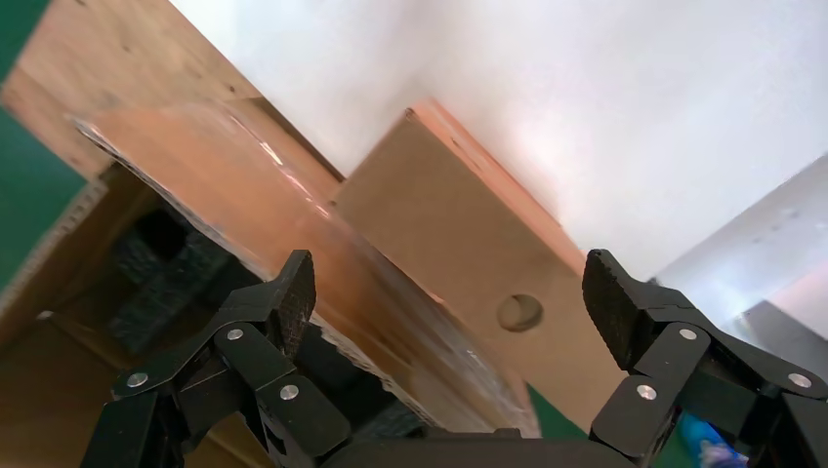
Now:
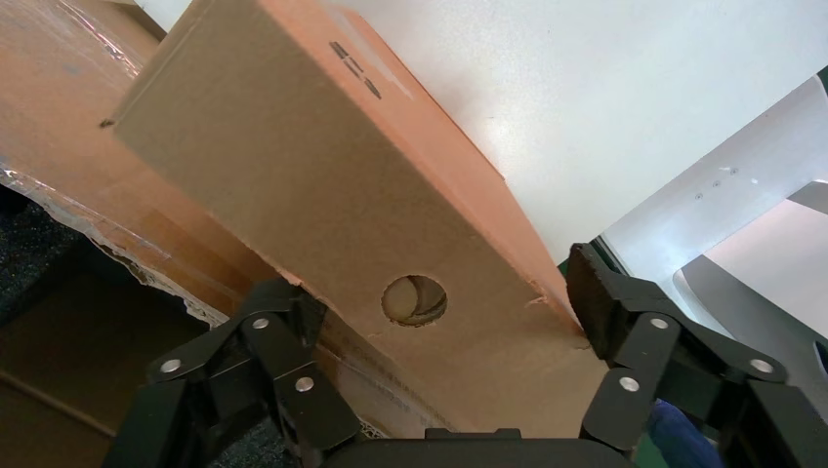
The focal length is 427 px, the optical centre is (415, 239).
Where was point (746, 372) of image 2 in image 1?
on the gripper
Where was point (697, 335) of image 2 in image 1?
on the gripper
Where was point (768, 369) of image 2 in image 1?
on the gripper
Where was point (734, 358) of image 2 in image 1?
on the gripper
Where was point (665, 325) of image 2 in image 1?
on the gripper
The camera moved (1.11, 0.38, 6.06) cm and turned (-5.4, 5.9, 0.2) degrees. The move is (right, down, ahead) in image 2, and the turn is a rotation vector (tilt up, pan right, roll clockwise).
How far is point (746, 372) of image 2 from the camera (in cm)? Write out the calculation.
In image 1: it moves with the camera, so can't triangulate
Depth ≈ 9.4 cm
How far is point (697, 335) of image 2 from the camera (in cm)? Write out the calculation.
In image 1: it moves with the camera, so can't triangulate
Depth ≈ 10.6 cm
